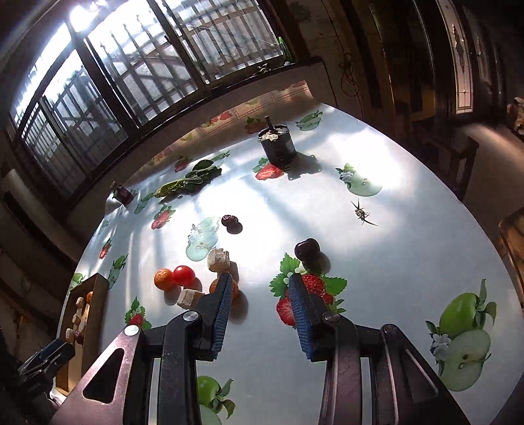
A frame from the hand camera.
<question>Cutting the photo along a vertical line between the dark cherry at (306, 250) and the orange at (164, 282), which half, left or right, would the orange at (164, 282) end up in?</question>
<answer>left</answer>
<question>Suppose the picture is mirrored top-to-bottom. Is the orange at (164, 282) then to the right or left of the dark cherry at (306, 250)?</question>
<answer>left</answer>
